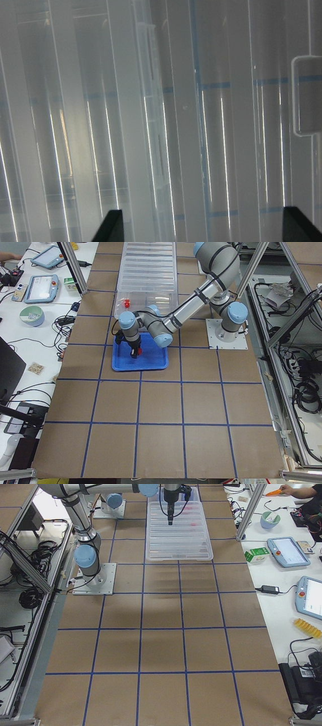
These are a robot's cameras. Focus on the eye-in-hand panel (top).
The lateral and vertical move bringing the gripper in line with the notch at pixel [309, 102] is 8.5 inches right and 2.1 inches up.
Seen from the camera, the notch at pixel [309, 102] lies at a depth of 18.4 inches.
